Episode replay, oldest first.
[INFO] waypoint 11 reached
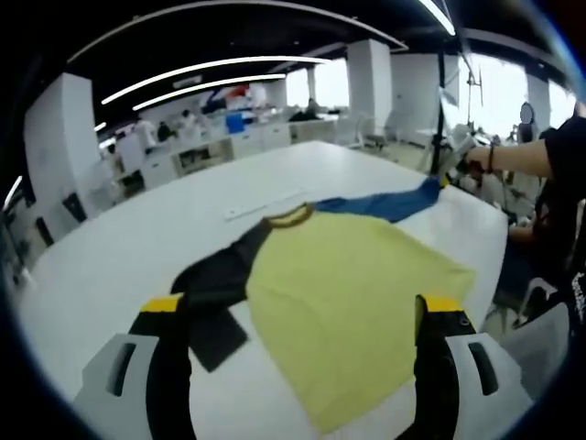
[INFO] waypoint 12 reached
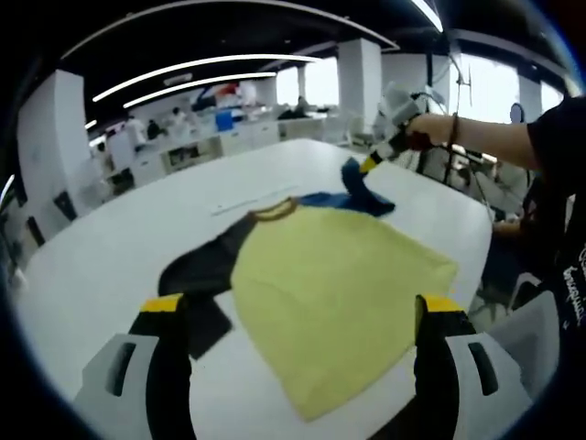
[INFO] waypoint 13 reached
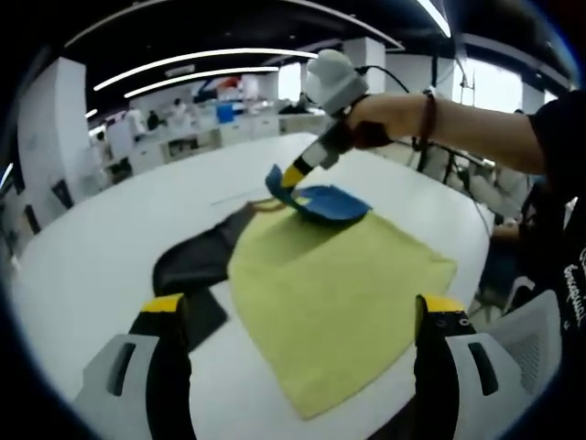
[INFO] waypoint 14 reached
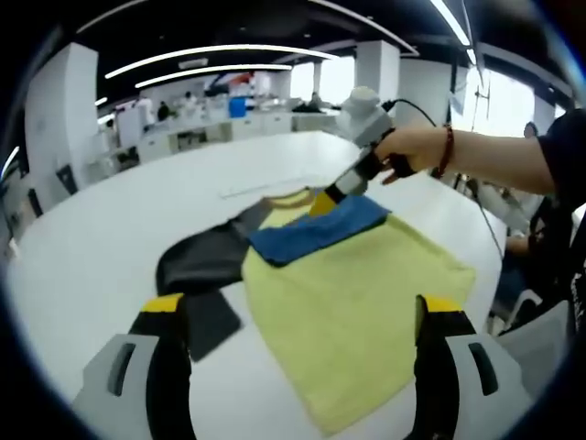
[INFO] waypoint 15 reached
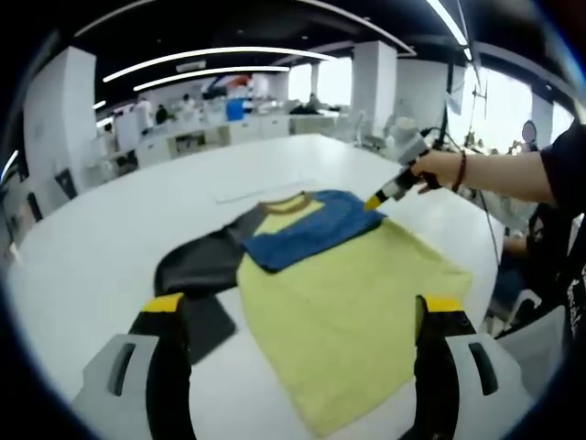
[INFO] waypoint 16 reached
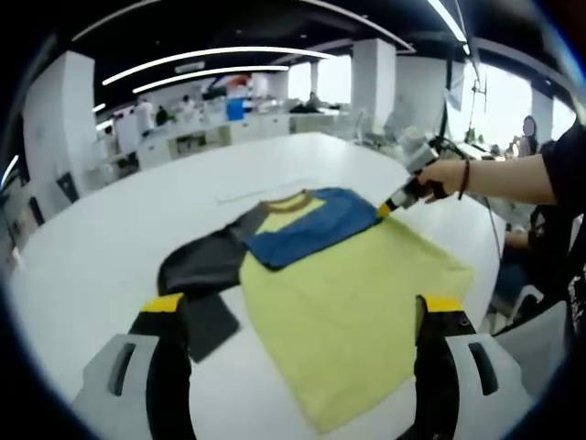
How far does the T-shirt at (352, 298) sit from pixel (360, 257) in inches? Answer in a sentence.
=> My estimate is 3.4 in.
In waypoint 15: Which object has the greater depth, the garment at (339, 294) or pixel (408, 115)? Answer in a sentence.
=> Pixel (408, 115) is deeper.
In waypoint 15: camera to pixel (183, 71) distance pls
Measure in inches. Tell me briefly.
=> 161.1 in or so.
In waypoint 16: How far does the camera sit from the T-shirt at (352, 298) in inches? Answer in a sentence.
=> That's 9.9 in.
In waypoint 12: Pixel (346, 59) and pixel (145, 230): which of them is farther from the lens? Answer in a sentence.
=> Pixel (346, 59) is the farther one.
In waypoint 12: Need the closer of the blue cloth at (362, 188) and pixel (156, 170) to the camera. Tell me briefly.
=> Going with the blue cloth at (362, 188).
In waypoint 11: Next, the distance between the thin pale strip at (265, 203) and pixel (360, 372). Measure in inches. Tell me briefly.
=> Approximately 18.5 in.
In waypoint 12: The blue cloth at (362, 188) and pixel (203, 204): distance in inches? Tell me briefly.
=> Approximately 17.9 in.
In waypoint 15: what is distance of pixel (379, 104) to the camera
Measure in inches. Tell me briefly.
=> Around 141.0 in.
